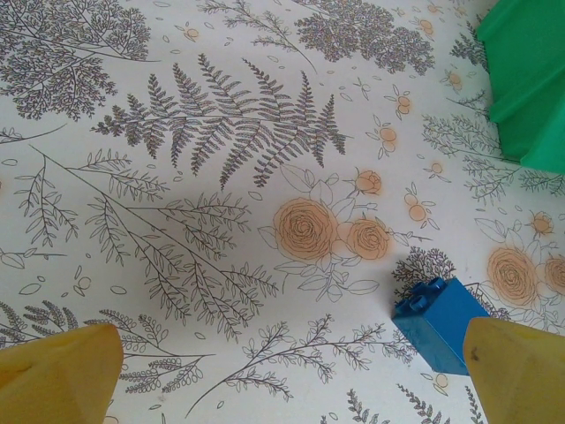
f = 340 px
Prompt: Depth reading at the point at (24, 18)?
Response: about 216 mm

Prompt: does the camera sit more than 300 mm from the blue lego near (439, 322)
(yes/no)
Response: no

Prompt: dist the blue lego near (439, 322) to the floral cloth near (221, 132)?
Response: about 166 mm

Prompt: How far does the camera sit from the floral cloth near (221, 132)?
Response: about 219 mm

